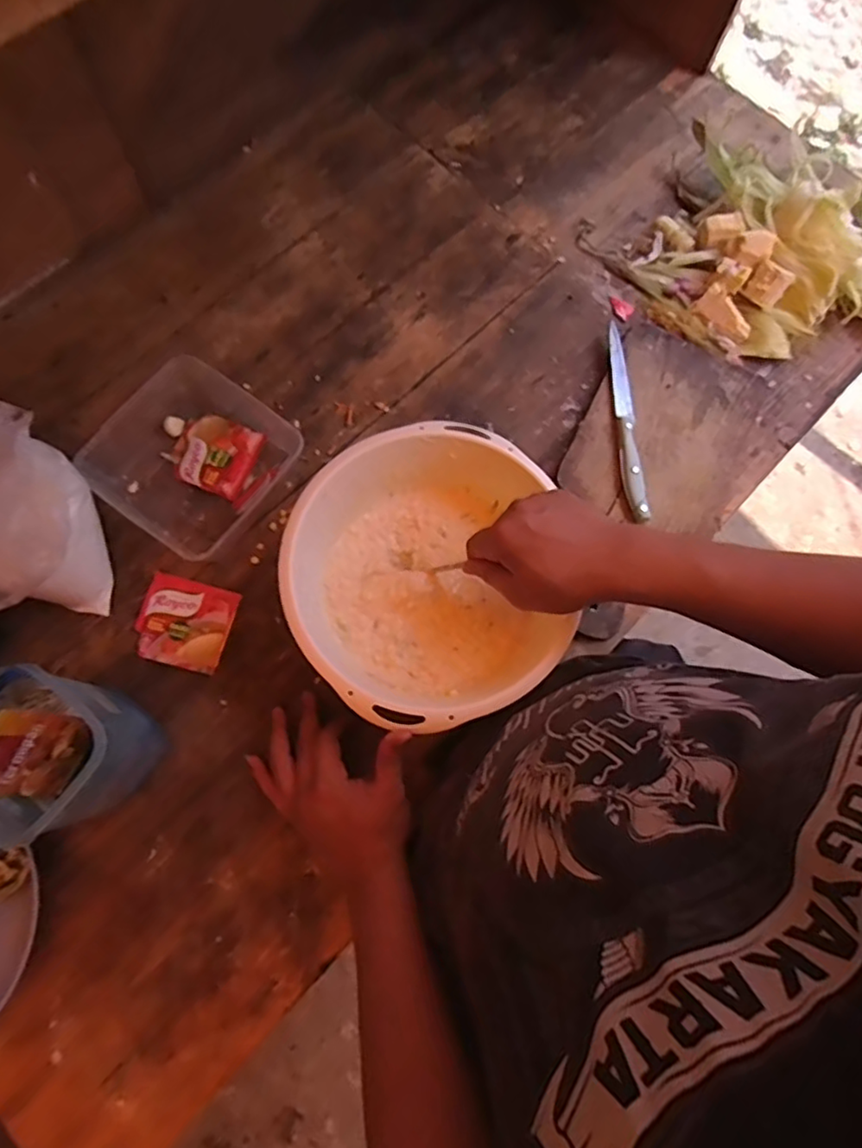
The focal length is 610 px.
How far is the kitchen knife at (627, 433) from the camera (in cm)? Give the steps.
Edge pixels: (609, 321), (640, 524)
Real size parallel to the image plane ~ 21.3 cm
Size in pixels = sqrt((640 - 609)**2 + (524 - 321)**2) = 205 px
Depth = focal length * real size / size in pixels = 610 * 21.3 / 205 = 63.4 cm
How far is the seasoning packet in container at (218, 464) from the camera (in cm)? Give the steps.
Edge pixels: (178, 440), (252, 470)
Real size parallel to the image plane ~ 8.0 cm
Size in pixels = sqrt((252 - 178)**2 + (470 - 440)**2) = 80 px
Depth = focal length * real size / size in pixels = 610 * 8.0 / 80 = 61.0 cm
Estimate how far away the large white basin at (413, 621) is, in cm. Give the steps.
Edge pixels: (427, 421), (427, 734)
Real size parallel to the image plane ~ 27.4 cm
Size in pixels = 734 - 421 = 313 px
Depth = focal length * real size / size in pixels = 610 * 27.4 / 313 = 53.4 cm
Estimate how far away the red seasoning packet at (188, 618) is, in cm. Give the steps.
Edge pixels: (138, 612), (228, 636)
Real size parallel to the image plane ~ 8.7 cm
Size in pixels = sqrt((228 - 138)**2 + (636 - 612)**2) = 93 px
Depth = focal length * real size / size in pixels = 610 * 8.7 / 93 = 57.1 cm
